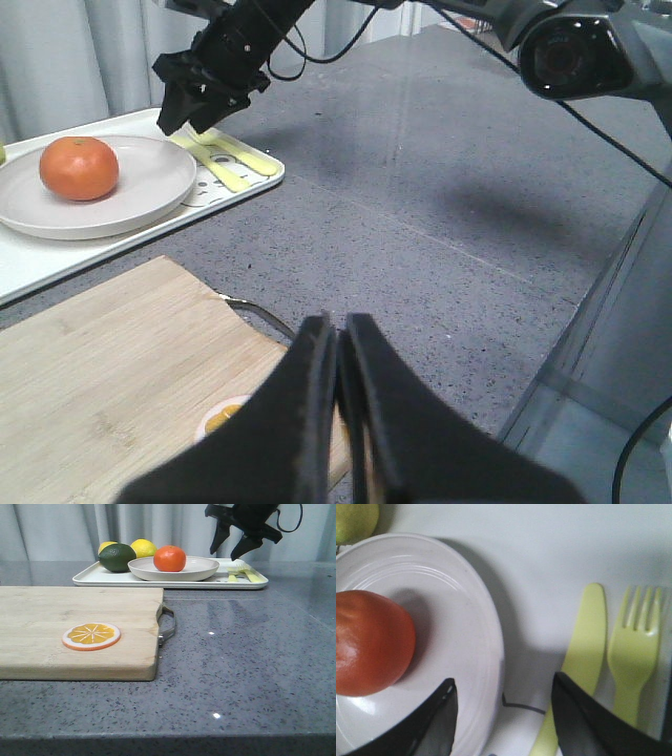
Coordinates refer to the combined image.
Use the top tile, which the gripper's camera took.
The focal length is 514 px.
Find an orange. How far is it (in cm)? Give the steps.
Pixel: (79, 168)
Edges: (79, 136), (79, 200)
Span in pixels = 200 - 136 = 64 px
True span ≈ 6.3 cm
Distance from the camera = focal length · true span / span in pixels = 514 · 6.3 / 64 = 50.6 cm
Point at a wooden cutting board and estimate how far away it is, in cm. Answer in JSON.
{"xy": [95, 378], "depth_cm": 33.7}
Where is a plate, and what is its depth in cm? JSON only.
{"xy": [159, 184], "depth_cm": 57.1}
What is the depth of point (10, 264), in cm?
44.3
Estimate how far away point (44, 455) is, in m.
0.292
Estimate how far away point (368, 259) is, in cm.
48.1
